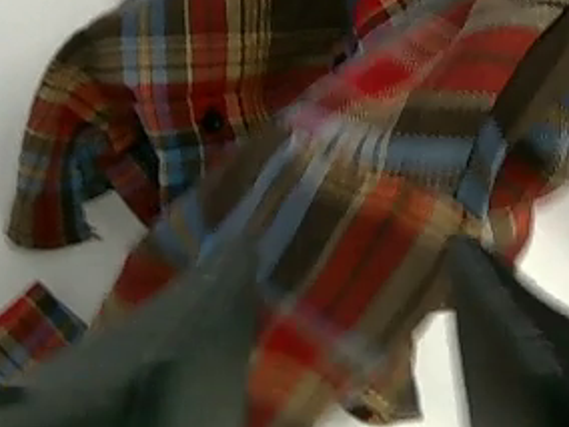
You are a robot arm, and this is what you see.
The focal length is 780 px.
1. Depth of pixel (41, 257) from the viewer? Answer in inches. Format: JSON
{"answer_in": 17.8}
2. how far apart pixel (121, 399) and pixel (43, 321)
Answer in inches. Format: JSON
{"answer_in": 14.9}
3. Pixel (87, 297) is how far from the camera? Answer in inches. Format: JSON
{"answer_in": 17.7}
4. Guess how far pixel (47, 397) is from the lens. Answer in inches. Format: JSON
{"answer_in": 2.9}
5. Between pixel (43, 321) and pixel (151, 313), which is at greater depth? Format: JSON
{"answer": "pixel (43, 321)"}
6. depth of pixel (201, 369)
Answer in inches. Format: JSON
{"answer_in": 3.7}
